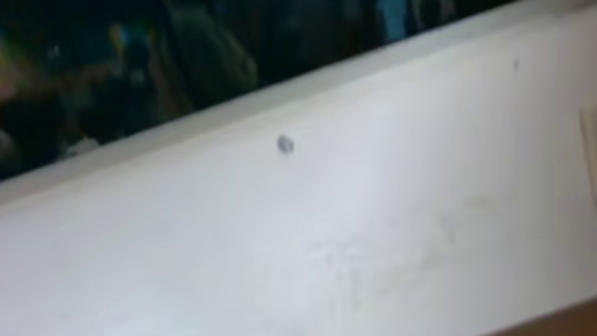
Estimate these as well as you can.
How far does the camera sit from the spot at pixel (518,32) in millimetres? No need to be exact. Digits only.
=> 549
Along the viewing direction, how far away is the spot at pixel (46,116) in millimetres? No need to be exact. Digits only.
=> 615
distance camera the spot at pixel (582,210)
(Unit: millimetres) No need to be exact. Digits only.
=> 601
